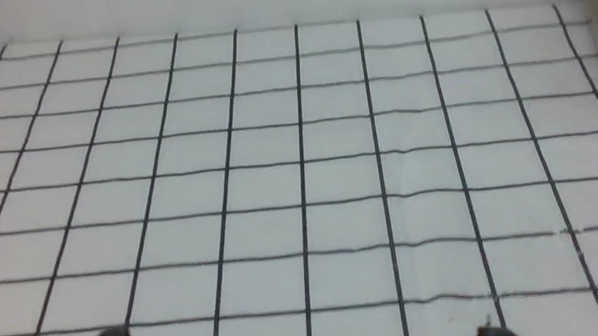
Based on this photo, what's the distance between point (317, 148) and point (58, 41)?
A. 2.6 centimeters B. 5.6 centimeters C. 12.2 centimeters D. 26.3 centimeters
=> D
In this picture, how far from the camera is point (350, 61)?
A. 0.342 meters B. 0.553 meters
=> B
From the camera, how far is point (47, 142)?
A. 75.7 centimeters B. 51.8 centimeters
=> B
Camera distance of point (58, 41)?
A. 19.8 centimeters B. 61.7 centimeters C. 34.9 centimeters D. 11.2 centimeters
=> B
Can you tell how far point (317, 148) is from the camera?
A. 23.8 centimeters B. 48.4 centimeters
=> B
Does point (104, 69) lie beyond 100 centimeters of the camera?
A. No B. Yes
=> A
